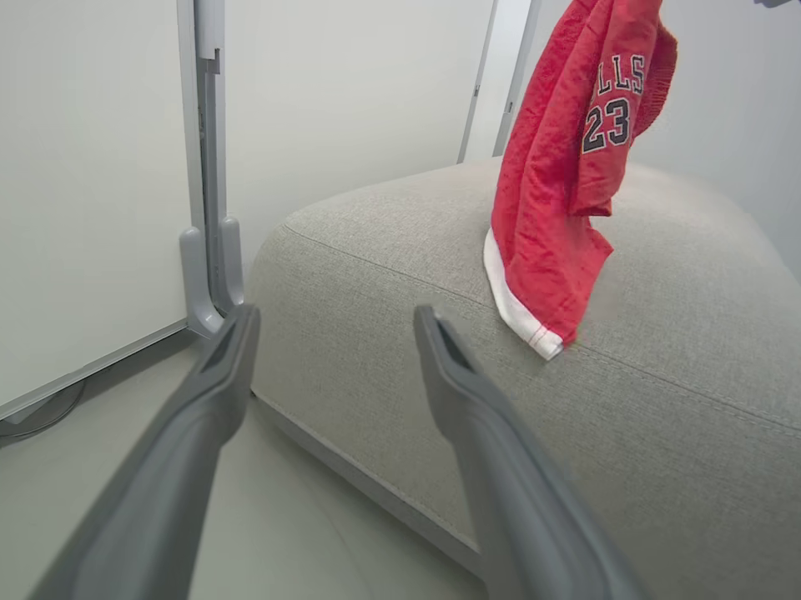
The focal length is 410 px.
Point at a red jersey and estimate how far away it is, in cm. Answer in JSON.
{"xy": [551, 207], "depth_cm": 30.6}
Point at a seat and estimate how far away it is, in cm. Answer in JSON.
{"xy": [652, 399], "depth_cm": 25.8}
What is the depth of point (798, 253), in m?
0.953
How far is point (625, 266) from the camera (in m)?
0.344
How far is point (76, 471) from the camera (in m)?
0.516
